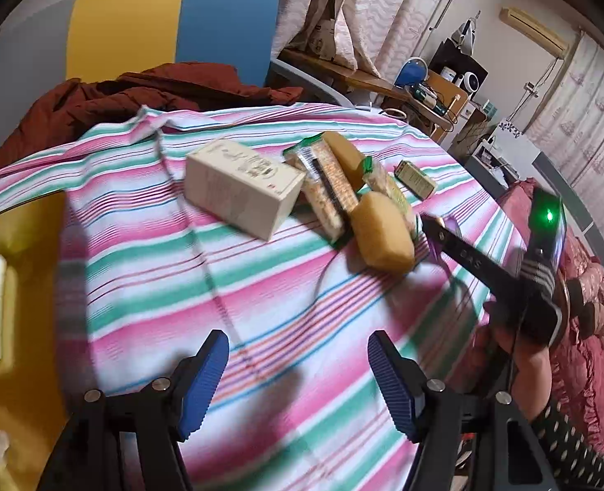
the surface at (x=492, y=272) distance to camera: 14.0 centimeters
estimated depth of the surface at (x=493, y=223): 45.4 centimeters
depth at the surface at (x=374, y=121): 53.7 centimeters
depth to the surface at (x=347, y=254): 23.6 centimeters
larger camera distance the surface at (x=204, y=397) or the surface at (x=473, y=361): The surface at (x=473, y=361)
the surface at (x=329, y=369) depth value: 16.1 centimeters
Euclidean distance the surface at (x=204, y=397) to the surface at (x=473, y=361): 21.5 centimeters
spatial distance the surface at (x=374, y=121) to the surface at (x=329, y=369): 55.9 centimeters
